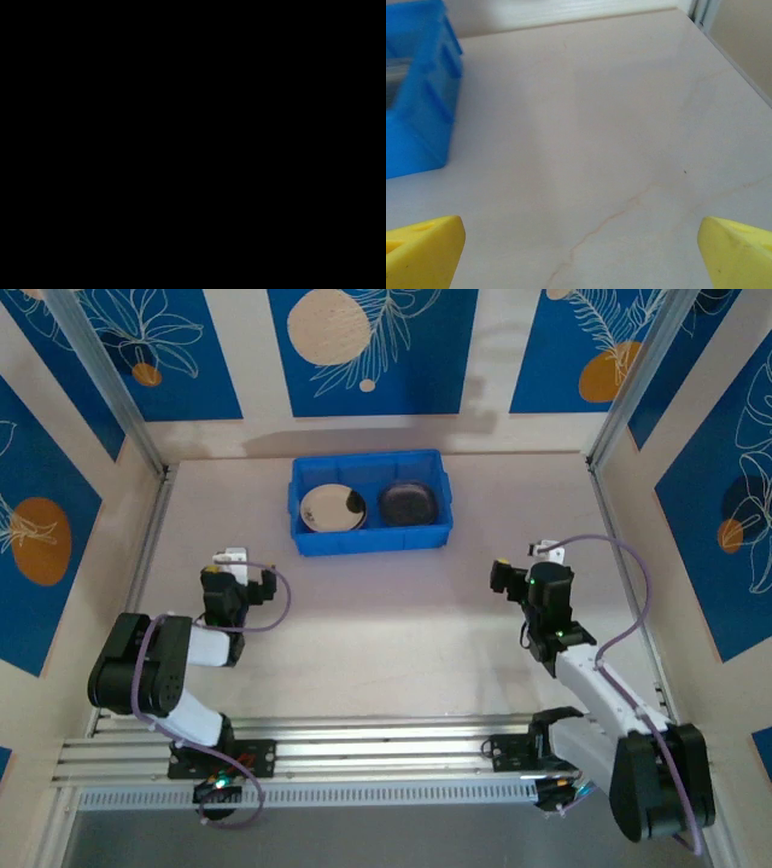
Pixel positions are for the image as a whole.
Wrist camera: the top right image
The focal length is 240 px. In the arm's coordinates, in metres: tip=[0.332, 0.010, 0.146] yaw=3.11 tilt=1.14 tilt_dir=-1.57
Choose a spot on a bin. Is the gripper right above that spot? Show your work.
Bin: at (416, 102)
Where the gripper would land: (589, 281)
Offset right in the image ≈ -0.151 m
Offset up in the image ≈ 0.126 m
Image right, in the arm's axes = (cos(yaw), sin(yaw)) = (cos(3.11), sin(3.11)) = (-1.000, 0.032)
Image up, in the arm's axes = (-sin(yaw), cos(yaw)) = (-0.032, -1.000)
Move = offset right × image right + offset up × image up = -0.151 × (-1.000, 0.032) + 0.126 × (-0.032, -1.000) = (0.147, -0.131) m
New position = tip + move = (0.332, 0.010) + (0.147, -0.131) = (0.479, -0.121) m
Length of the move = √(0.147² + (-0.131)²) = 0.197 m
Lined up (within 0.02 m)? 0.197 ≥ 0.02, so no
